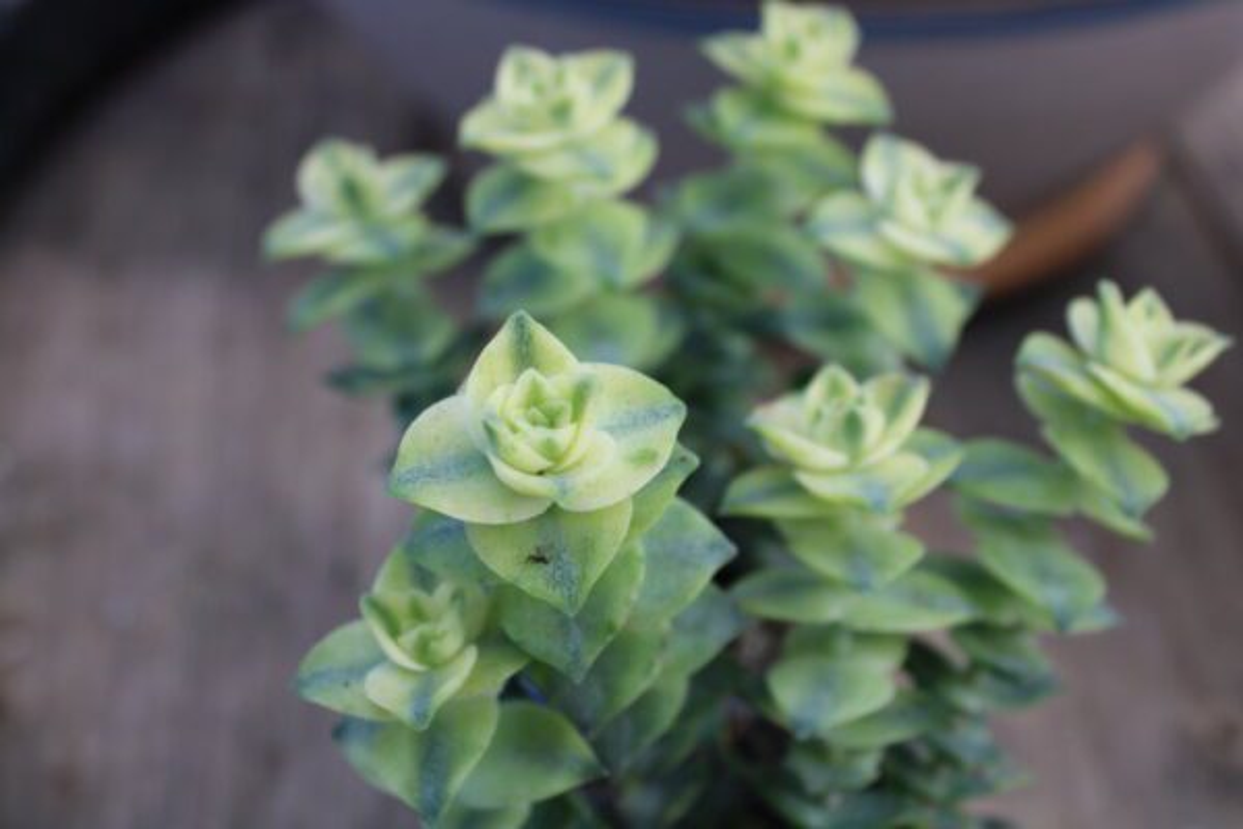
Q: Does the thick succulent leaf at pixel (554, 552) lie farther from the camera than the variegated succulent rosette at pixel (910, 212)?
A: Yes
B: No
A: B
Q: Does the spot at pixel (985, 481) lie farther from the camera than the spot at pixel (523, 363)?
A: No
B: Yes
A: B
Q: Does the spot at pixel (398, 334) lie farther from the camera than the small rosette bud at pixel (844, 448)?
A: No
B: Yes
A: B
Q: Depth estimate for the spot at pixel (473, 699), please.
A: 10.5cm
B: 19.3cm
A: B
